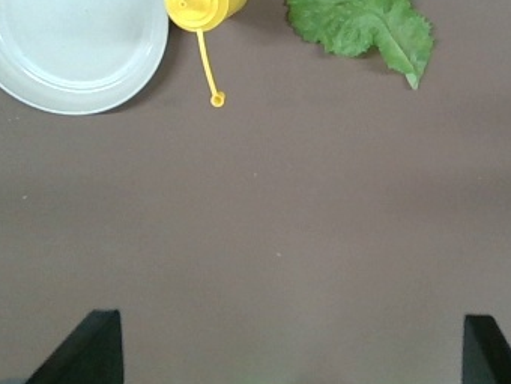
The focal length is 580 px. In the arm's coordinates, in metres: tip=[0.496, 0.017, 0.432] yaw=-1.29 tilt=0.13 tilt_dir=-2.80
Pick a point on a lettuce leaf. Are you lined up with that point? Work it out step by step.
Lettuce leaf: pixel (359, 11)
Spot straight below the gripper: (317, 70)
Offset right in the image ≈ 0.042 m
Offset up in the image ≈ 0.059 m
Image right, in the arm's axes = (cos(yaw), sin(yaw)) = (cos(-1.29), sin(-1.29)) = (0.277, -0.961)
Image up, in the arm's axes = (-sin(yaw), cos(yaw)) = (0.961, 0.277)
Move = offset right * image right + offset up * image up = 0.042 * (0.277, -0.961) + 0.059 * (0.961, 0.277) = (0.068, -0.024) m
Goal = tip + move = (0.496, 0.017) + (0.068, -0.024) = (0.564, -0.007) m
Length of the move = sqrt(0.068^2 + (-0.024)^2) = 0.072 m
Lined up (within 0.02 m)? 0.072 >= 0.02, so no
